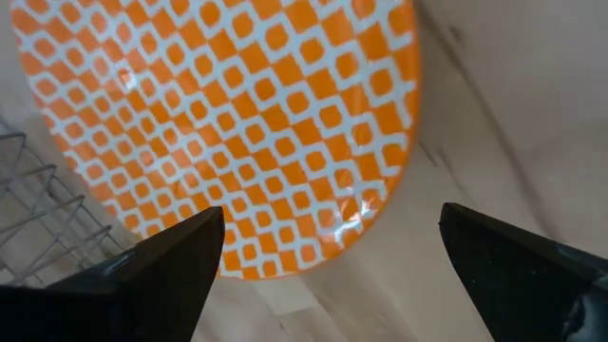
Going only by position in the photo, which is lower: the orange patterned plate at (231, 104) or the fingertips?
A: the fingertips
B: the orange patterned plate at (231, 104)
A: the fingertips
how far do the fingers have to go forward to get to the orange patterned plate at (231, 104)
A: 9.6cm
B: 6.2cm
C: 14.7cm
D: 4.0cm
B: 6.2cm
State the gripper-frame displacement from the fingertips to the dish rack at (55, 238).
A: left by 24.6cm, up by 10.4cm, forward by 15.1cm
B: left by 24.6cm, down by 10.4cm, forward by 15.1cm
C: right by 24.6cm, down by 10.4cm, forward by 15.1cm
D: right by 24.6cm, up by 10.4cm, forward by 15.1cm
B: left by 24.6cm, down by 10.4cm, forward by 15.1cm
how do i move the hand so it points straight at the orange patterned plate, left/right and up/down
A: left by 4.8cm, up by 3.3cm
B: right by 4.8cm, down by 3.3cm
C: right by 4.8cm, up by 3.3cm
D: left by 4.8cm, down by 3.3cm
A: left by 4.8cm, up by 3.3cm
